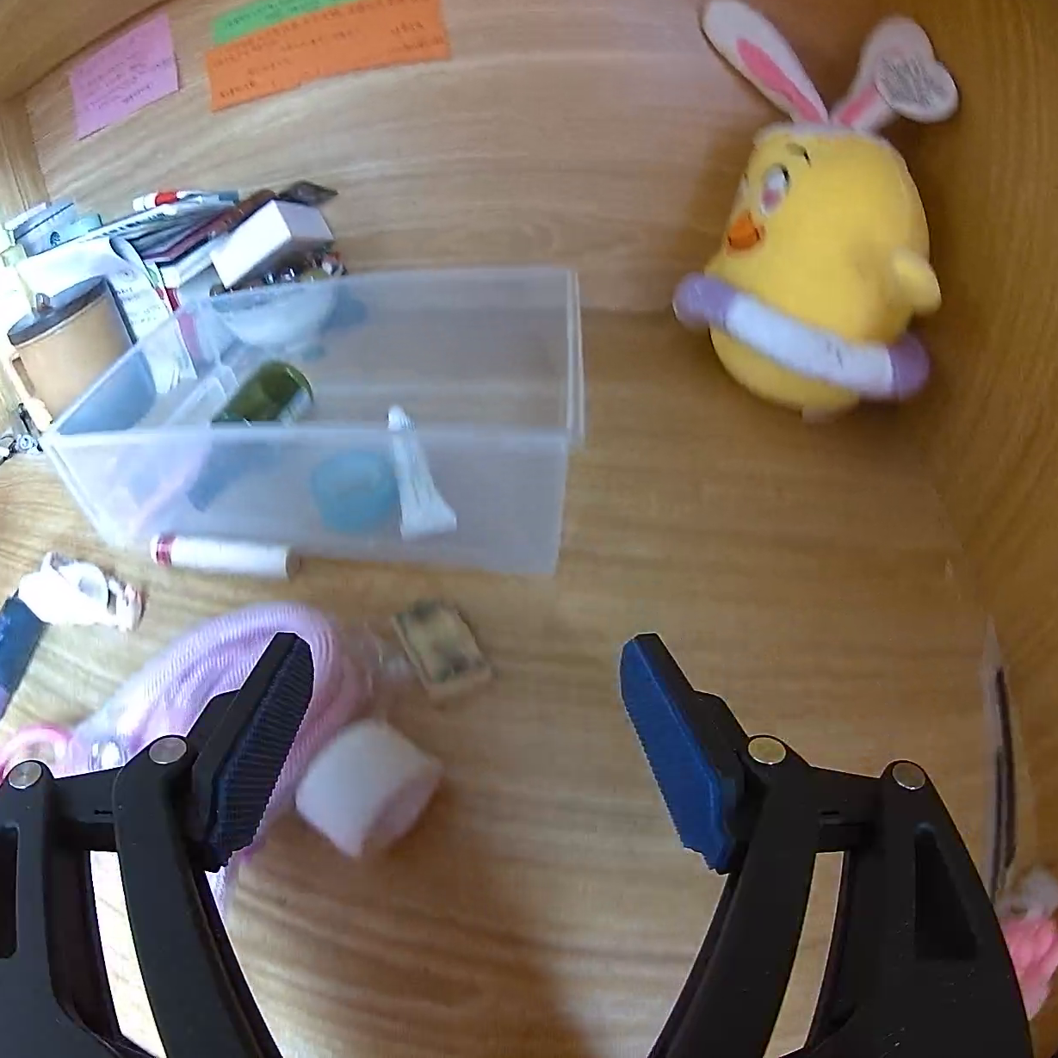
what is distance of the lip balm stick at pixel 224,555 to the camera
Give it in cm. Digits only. 22.5
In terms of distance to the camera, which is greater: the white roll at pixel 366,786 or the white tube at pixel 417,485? white tube
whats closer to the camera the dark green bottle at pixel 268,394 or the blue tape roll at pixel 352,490 blue tape roll
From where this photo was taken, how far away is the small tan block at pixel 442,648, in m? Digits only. 0.183
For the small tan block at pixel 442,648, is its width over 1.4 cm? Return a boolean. true
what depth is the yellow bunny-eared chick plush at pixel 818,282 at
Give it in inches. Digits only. 7.7
